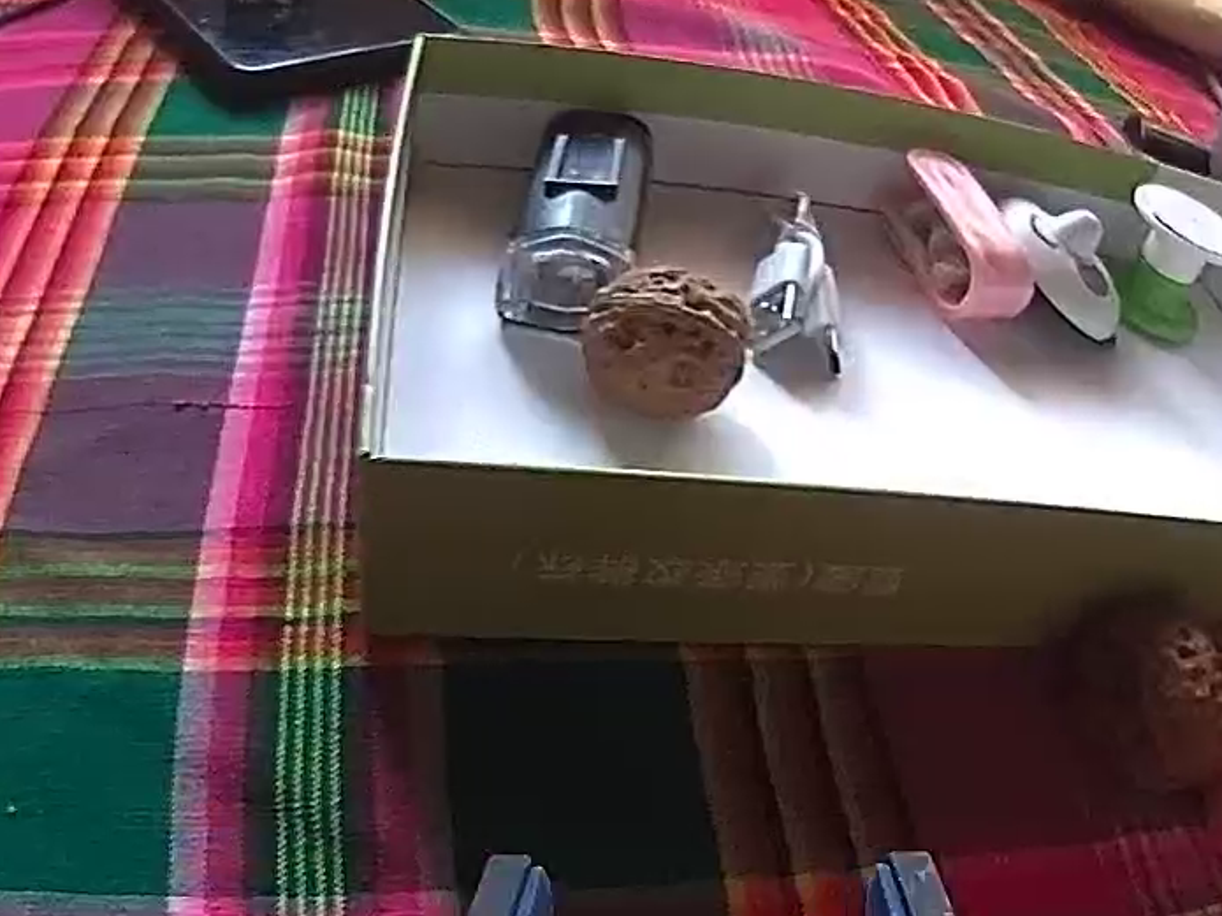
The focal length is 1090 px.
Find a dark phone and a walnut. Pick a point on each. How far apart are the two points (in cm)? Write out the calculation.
Dark phone: at (271, 13), depth ≈ 27.1 cm
Walnut: at (663, 338), depth ≈ 18.5 cm
Offset in the image plane ≈ 18.0 cm
Depth offset = 27.1 - 18.5 = 8.6 cm
Distance = sqrt(offset in the image plane^2 + depth offset^2) = sqrt(18.0^2 + 8.6^2) = 19.9 cm
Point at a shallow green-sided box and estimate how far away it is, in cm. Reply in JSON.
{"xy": [1131, 442], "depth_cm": 23.8}
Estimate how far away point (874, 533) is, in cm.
15.4
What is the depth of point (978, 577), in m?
0.166
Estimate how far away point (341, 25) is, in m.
0.272
